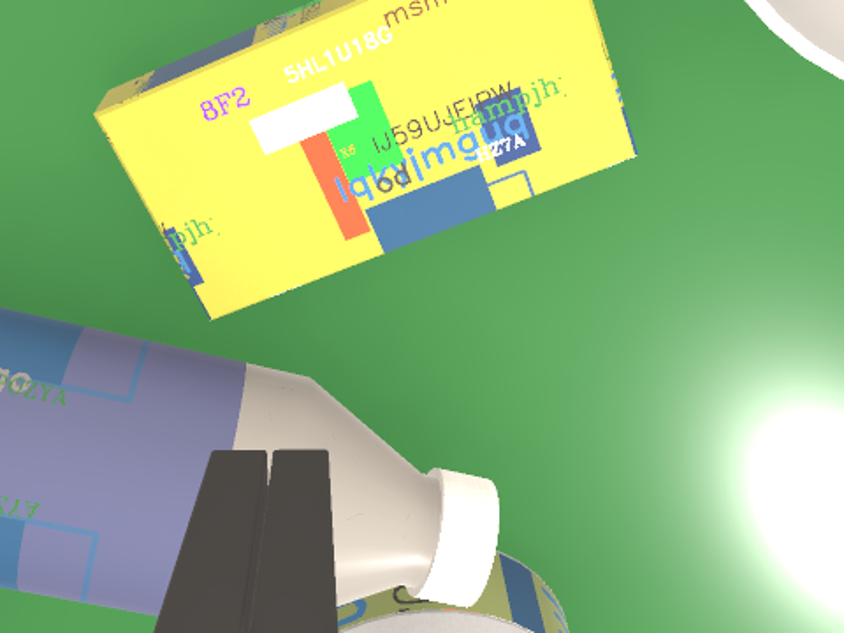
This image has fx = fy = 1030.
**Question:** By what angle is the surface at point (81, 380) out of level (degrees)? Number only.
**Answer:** 71

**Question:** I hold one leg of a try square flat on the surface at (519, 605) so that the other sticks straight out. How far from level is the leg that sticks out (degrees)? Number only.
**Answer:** 0

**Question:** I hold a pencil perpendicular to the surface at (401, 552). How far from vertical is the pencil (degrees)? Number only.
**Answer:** 33

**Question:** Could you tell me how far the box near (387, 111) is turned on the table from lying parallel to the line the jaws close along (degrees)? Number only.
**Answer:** 22

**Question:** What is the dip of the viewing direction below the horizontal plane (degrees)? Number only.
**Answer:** 60

